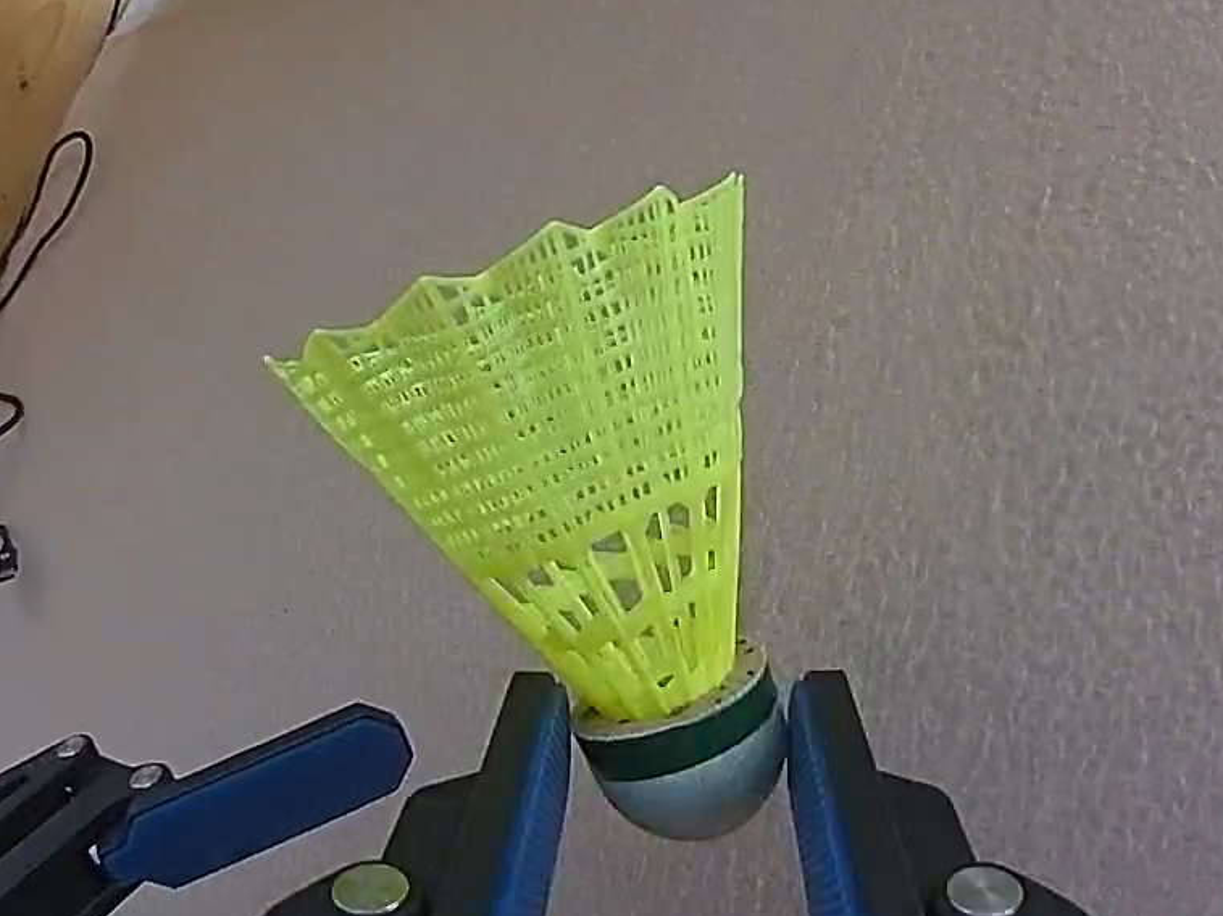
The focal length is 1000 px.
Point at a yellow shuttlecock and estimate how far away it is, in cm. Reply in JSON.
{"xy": [549, 407], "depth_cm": 10.6}
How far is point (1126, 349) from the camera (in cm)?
16.1
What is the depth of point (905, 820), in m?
0.09
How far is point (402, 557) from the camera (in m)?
0.24
